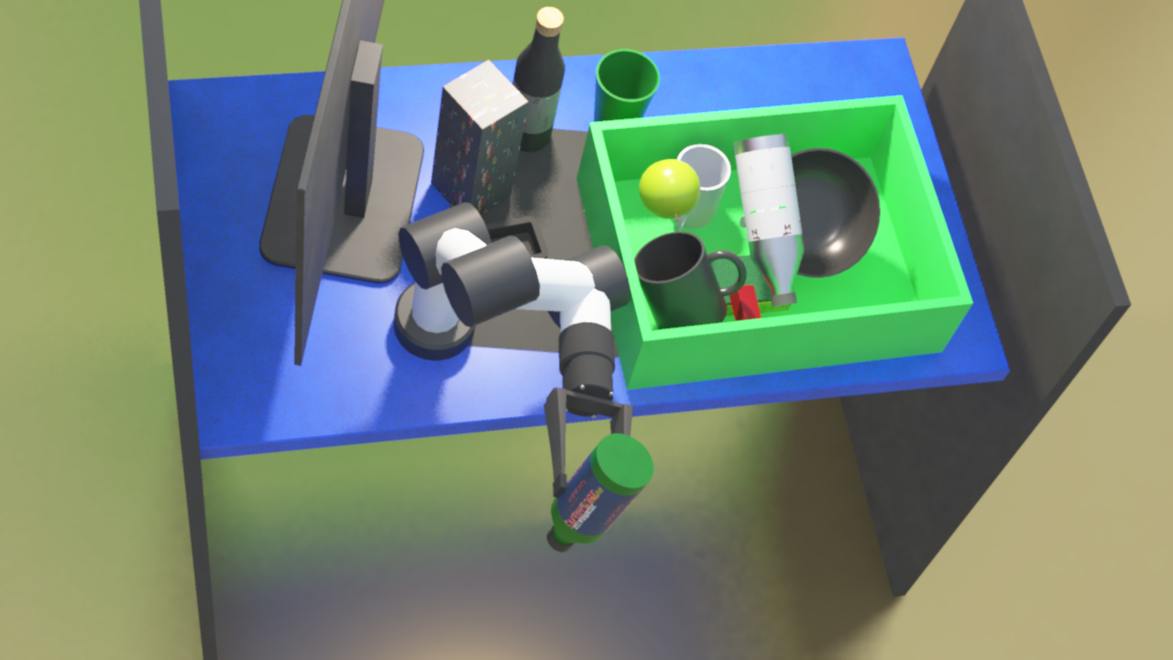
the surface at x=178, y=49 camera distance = 330 cm
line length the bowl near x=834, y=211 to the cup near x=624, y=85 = 31 cm
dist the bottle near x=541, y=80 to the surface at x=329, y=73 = 45 cm
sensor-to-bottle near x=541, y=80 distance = 225 cm
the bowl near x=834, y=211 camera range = 232 cm
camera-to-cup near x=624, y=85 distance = 239 cm
